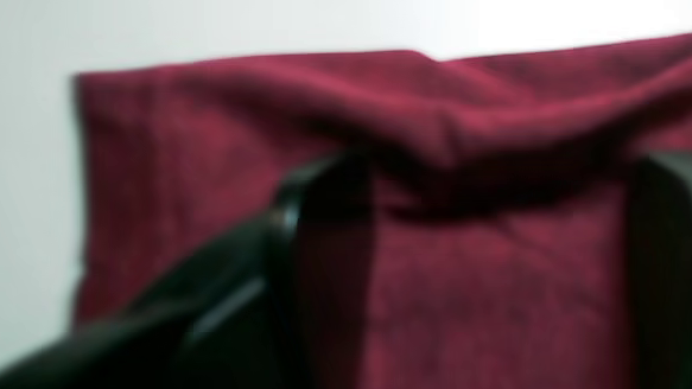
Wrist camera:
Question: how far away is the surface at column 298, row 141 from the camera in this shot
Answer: The depth of the surface at column 298, row 141 is 0.122 m.

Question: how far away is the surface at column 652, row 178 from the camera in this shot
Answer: The depth of the surface at column 652, row 178 is 0.091 m.

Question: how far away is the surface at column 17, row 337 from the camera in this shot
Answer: The depth of the surface at column 17, row 337 is 0.129 m.

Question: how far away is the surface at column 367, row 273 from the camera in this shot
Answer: The depth of the surface at column 367, row 273 is 0.111 m.

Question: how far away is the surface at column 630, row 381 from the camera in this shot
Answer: The depth of the surface at column 630, row 381 is 0.097 m.

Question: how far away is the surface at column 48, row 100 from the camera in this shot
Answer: The depth of the surface at column 48, row 100 is 0.142 m.

